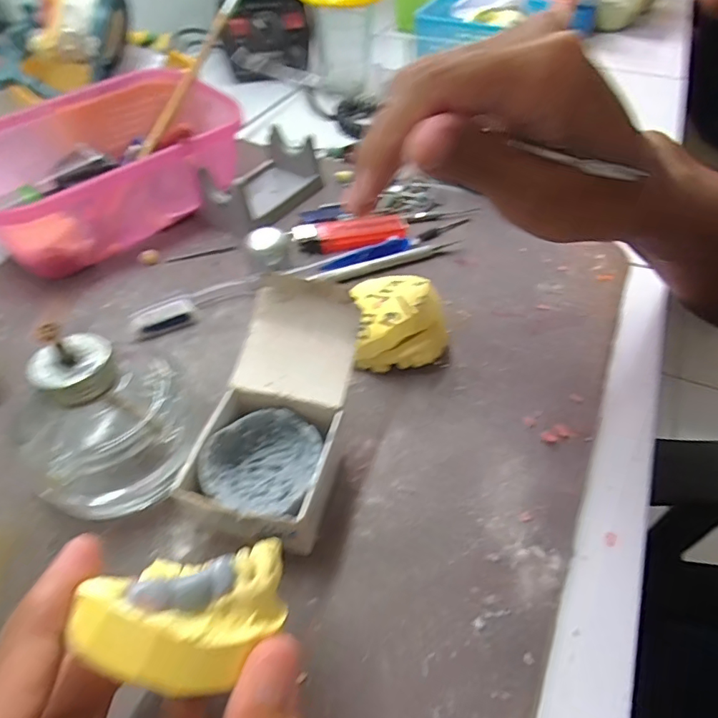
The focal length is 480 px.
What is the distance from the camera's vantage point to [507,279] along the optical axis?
0.32 meters

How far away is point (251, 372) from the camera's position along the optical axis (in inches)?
8.81

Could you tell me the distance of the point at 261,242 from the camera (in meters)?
0.31

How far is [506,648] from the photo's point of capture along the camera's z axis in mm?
183

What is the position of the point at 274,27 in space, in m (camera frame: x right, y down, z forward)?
(-0.091, -0.356, 0.519)

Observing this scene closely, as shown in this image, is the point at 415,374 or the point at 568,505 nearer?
the point at 568,505

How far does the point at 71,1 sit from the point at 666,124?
28.92 inches

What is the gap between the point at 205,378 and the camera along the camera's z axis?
271mm

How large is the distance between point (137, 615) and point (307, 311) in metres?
0.15

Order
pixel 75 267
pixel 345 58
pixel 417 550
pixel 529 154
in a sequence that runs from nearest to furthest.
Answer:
pixel 529 154, pixel 417 550, pixel 75 267, pixel 345 58

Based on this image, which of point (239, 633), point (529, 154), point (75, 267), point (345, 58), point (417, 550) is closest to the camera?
point (239, 633)

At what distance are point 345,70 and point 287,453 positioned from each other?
46.3cm

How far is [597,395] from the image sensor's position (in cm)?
26.3

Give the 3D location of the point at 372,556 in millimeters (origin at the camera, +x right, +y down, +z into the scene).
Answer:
(6, 84, 206)

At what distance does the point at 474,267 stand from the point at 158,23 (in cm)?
57.3

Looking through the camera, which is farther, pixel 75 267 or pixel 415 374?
pixel 75 267

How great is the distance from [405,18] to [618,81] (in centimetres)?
31.0

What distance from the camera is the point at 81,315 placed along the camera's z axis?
12.03 inches

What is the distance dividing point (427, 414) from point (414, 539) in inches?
2.63

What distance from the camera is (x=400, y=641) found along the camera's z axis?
0.18m

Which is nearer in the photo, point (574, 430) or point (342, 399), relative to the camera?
point (342, 399)

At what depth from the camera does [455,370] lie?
10.77 inches

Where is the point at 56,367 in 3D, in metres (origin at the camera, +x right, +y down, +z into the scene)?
(-0.117, 0.003, 0.187)
